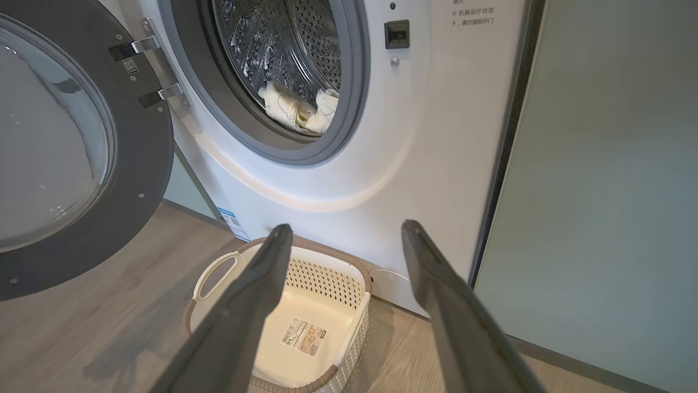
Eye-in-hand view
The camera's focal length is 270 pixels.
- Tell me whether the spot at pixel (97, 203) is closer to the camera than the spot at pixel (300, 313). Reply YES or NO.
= YES.
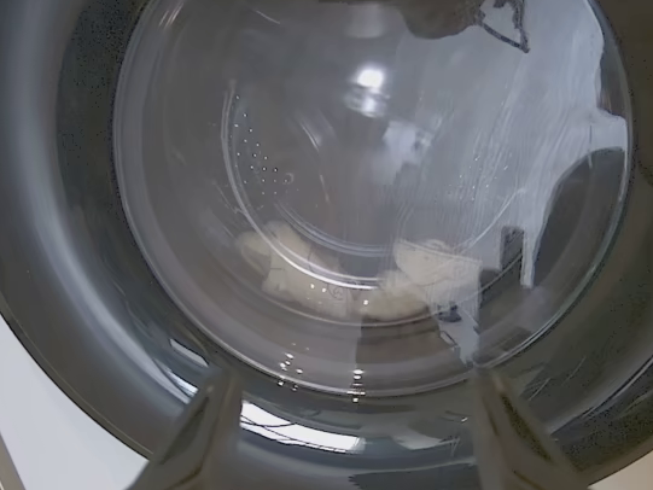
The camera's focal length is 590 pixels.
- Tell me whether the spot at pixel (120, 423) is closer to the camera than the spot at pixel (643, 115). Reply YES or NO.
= NO.
